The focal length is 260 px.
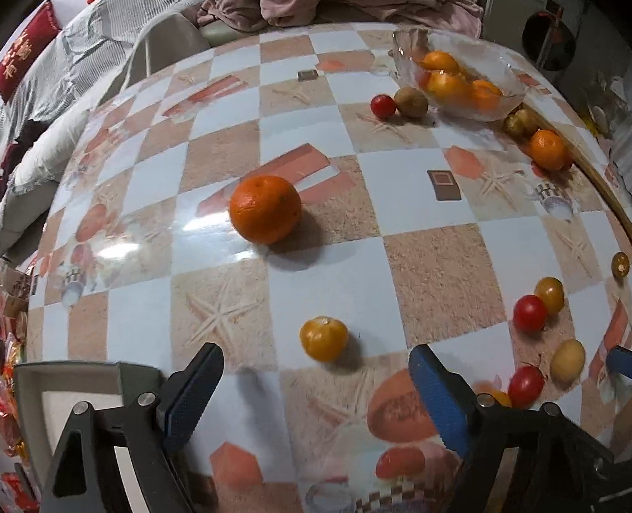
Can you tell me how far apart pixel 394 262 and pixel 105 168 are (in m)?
0.31

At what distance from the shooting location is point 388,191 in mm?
154

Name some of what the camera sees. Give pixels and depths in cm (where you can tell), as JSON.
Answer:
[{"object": "glass bowl", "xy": [505, 101]}, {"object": "big orange", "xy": [265, 209], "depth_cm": 12.4}, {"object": "grey tray", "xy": [31, 374]}, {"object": "small yellow tomato", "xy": [324, 338], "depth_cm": 10.8}]

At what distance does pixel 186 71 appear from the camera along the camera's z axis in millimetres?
262

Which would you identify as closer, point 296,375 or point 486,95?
point 296,375

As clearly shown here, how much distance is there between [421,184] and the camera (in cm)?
15.4

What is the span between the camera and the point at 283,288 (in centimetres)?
13.7

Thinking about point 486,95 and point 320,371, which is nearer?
point 320,371

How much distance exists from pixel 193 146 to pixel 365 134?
143mm

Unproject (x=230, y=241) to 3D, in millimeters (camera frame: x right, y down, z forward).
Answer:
(-52, -10, 152)

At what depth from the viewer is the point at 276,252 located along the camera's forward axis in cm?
14.6

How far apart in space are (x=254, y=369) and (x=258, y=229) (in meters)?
0.07

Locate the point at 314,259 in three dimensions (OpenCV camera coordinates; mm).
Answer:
(-1, 1, 142)

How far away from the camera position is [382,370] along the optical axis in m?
0.12

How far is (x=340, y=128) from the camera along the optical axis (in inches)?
7.05

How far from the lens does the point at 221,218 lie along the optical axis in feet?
0.52

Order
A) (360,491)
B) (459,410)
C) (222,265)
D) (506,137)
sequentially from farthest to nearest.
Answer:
(506,137) → (222,265) → (360,491) → (459,410)
